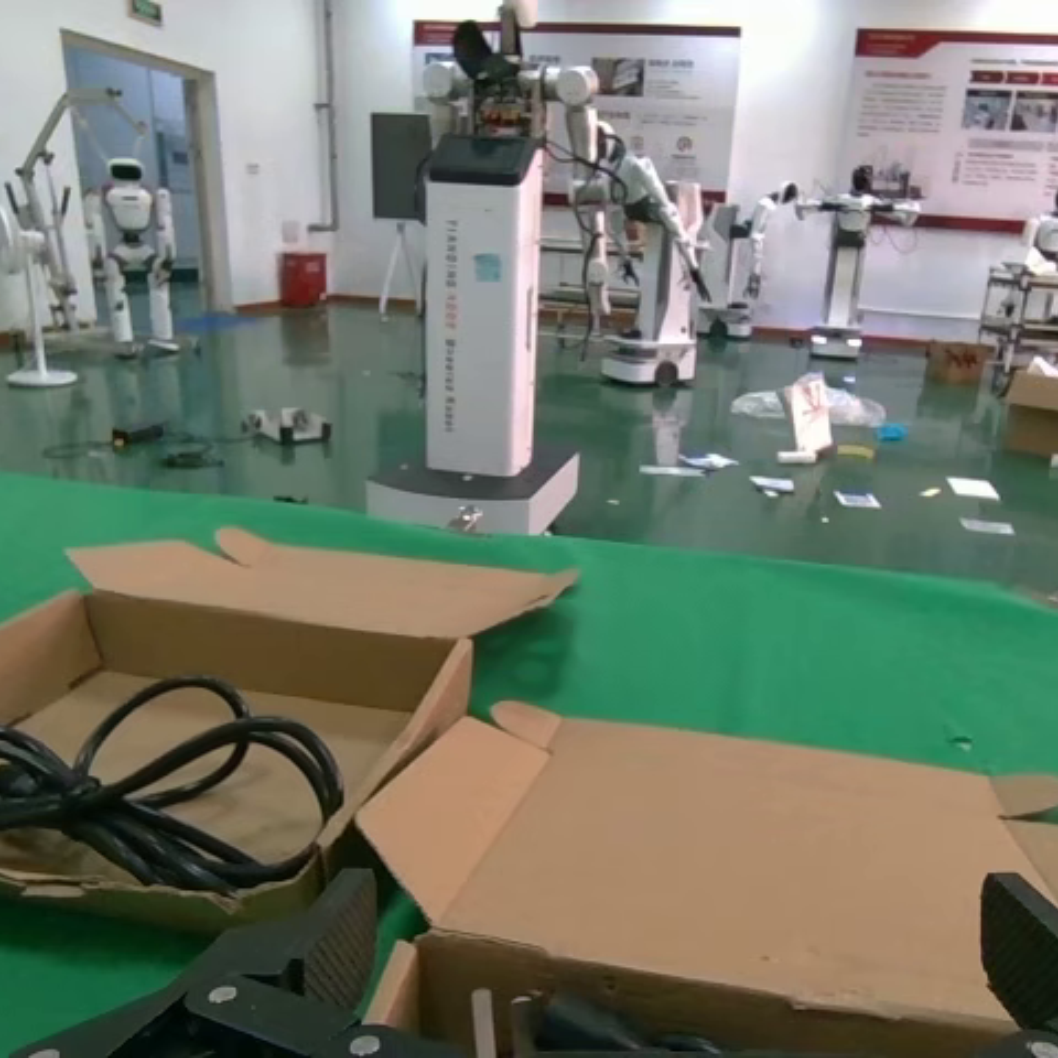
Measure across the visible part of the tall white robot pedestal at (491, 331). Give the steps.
Real span ≈ 106.9 cm
Opposite edges: (469, 507), (517, 137)
Apparent span = sqrt((517 - 469)^2 + (507 - 137)^2) = 373 px
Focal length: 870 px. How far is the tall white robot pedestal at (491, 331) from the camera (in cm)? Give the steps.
Depth = focal length * real span / apparent span = 870 * 106.9 / 373 = 249.3 cm
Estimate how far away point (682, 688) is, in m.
0.56
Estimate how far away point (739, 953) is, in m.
0.29
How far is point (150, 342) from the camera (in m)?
5.72
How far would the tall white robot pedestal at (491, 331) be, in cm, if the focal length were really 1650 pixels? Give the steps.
Depth = focal length * real span / apparent span = 1650 * 106.9 / 373 = 472.9 cm
